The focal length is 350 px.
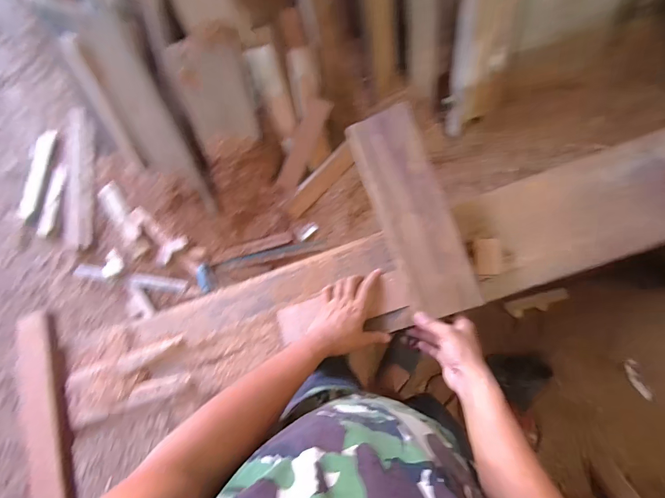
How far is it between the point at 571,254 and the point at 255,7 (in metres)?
0.985

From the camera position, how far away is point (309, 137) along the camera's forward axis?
1.177 m

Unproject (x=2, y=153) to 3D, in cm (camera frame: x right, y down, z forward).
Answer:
(-152.8, -44.2, 160.0)

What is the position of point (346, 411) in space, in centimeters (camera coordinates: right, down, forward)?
(1.6, 18.0, 38.0)

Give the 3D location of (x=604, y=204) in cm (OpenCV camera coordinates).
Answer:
(54.8, -8.9, 69.6)

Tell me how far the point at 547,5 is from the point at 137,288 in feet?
5.404

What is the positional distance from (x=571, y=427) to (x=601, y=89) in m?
1.114

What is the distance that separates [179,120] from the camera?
1093 millimetres

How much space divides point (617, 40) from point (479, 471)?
4.080 feet

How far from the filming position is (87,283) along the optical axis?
145.4cm

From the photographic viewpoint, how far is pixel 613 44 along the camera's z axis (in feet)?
3.341

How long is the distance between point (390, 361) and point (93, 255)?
4.308 ft

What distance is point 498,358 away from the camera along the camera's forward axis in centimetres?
109.3

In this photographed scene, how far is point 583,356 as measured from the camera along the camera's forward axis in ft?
3.940

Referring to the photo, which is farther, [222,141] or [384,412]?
[222,141]

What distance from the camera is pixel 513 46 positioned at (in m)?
0.976

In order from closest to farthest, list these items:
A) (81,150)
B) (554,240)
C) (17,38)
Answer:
1. (554,240)
2. (81,150)
3. (17,38)

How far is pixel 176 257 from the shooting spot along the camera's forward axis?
53.51 inches

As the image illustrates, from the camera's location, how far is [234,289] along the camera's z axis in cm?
73.7

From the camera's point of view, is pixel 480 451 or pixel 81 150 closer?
pixel 480 451

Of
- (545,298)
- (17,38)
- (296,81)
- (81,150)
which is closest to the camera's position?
(296,81)

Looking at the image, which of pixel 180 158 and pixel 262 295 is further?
pixel 180 158

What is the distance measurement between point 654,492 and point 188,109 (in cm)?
187.6
